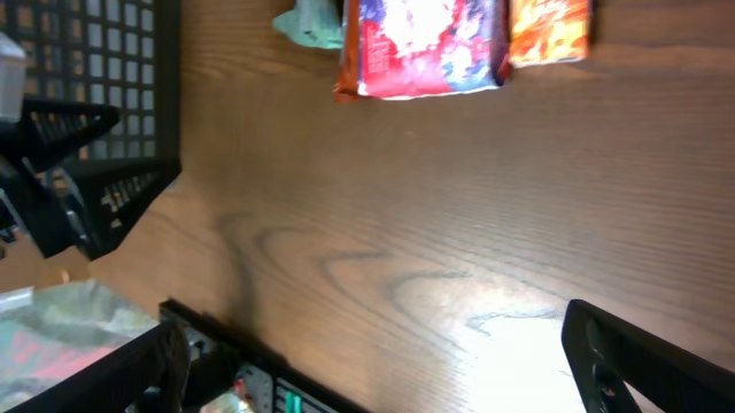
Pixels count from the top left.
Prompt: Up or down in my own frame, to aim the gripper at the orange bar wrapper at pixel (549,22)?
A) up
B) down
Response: A) up

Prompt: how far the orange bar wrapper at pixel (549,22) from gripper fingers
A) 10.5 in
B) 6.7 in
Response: A) 10.5 in

